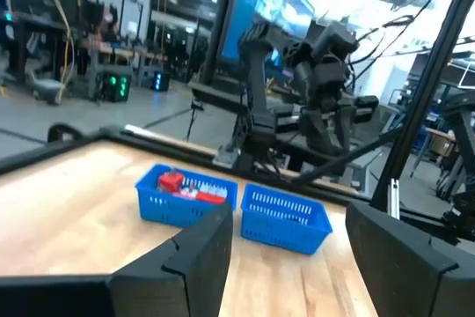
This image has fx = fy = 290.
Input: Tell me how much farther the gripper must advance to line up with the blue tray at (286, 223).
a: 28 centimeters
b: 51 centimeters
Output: a
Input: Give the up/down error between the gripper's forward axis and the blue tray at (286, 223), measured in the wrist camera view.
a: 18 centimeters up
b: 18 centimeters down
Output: b
